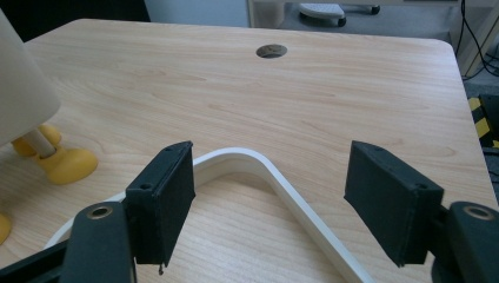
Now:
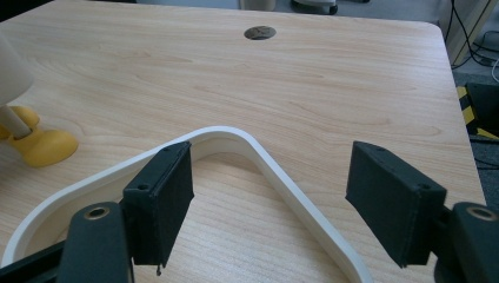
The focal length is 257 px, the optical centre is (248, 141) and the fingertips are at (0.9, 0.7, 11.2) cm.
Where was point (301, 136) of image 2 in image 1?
[315, 156]
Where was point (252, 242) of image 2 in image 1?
[267, 264]
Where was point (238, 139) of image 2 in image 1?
[252, 159]
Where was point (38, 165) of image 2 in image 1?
[60, 183]
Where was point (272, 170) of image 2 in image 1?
[285, 190]
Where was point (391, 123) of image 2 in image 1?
[404, 143]
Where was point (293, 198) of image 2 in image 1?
[306, 219]
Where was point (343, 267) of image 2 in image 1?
out of view
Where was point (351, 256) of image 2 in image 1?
[365, 280]
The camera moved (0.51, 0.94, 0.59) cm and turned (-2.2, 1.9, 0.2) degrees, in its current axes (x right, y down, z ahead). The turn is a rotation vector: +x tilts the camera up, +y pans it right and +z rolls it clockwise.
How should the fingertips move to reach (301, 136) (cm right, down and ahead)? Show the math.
Same point in image 1: (315, 156)
Lens distortion: small
With the camera's turn undone = (315, 156) rotated by (2.2, -1.9, -0.2) degrees = (306, 146)
Shift in y = 146 - 136 = 10 px
Pixels from centre = 146 - 141 = 5 px
Depth = (focal length * move down - pixels from centre * move ahead) / shift = (257 * 0.94 - 5 * 0.59) / 10 = (241.58 - 2.95) / 10 = 238.63 / 10 = 23.9 cm
Right of the camera = (x - centre x) * depth / focal length = (301 - 248) * 23.9 / 257 = 4.9 cm
Down from the camera = (y - centre y) * depth / focal length = (136 - 141) * 23.9 / 257 = -0.5 cm
Offset = (right, down, depth) - fingertips = (4.9, -0.5, 23.9) - (0.9, 0.7, 11.2) = (4.0, -1.2, 12.7) cm
Between the fingers? no
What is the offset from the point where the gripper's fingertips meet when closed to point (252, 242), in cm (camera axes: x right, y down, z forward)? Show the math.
Same point in image 1: (267, 264)
Lens distortion: small
With the camera's turn undone = (267, 264) rotated by (2.2, -1.9, -0.2) degrees = (259, 252)
Shift in y = 252 - 242 = 10 px
Pixels from centre = 252 - 141 = 111 px
Depth = (focal length * move down - pixels from centre * move ahead) / shift = (257 * 0.94 - 111 * 0.59) / 10 = (241.58 - 65.49) / 10 = 176.09 / 10 = 17.6 cm
Right of the camera = (x - centre x) * depth / focal length = (252 - 248) * 17.6 / 257 = 0.3 cm
Down from the camera = (y - centre y) * depth / focal length = (242 - 141) * 17.6 / 257 = 6.9 cm
Offset = (right, down, depth) - fingertips = (0.3, 6.9, 17.6) - (0.9, 0.7, 11.2) = (-0.6, 6.2, 6.4) cm
Between the fingers? no
